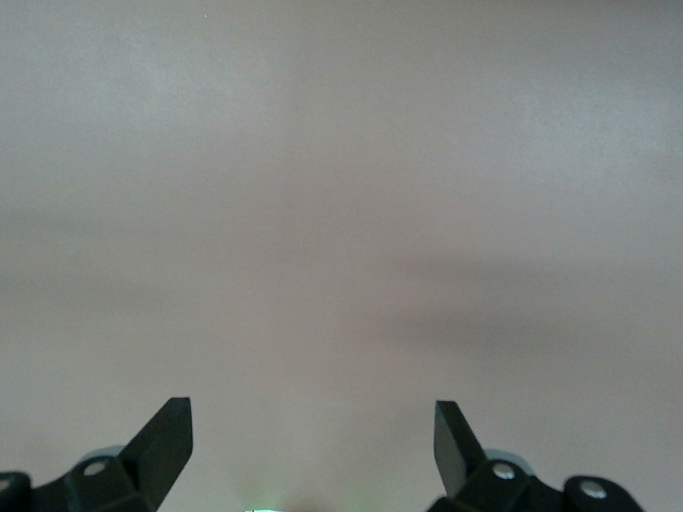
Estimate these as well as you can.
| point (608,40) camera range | 506 mm. |
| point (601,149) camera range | 538 mm. |
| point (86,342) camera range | 583 mm. |
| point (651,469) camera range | 659 mm. |
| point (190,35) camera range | 492 mm. |
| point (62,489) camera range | 102 mm. |
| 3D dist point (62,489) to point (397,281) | 494 mm. |
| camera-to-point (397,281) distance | 573 mm. |
